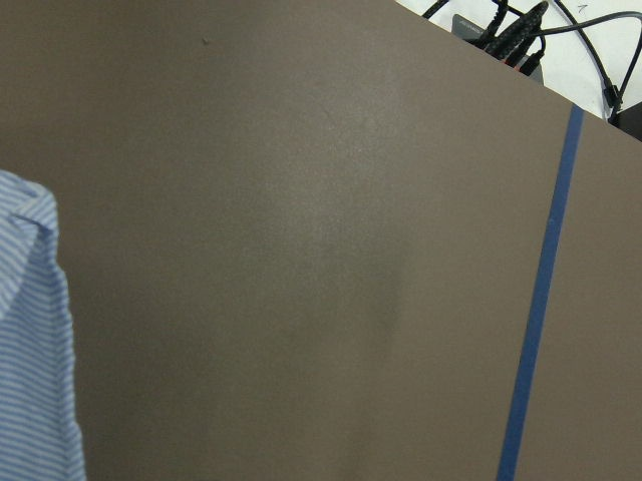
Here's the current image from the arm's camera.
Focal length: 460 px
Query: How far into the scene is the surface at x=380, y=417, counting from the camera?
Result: 0.218 metres
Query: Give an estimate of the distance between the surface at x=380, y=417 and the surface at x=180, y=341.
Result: 0.099 metres
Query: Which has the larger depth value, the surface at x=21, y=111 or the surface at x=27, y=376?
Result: the surface at x=21, y=111
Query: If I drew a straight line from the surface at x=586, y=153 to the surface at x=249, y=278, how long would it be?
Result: 0.228 metres
